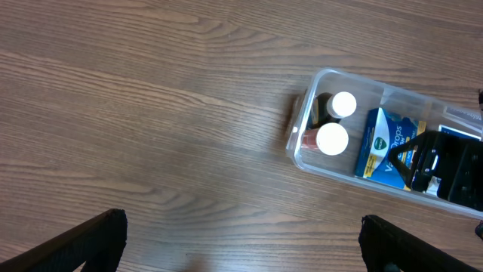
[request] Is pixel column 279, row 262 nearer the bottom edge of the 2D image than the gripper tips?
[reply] yes
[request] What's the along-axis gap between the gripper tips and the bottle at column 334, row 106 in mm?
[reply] 203 mm
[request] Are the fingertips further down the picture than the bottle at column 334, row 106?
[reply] yes
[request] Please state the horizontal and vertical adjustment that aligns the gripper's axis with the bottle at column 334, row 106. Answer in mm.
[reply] 108 mm right and 23 mm down
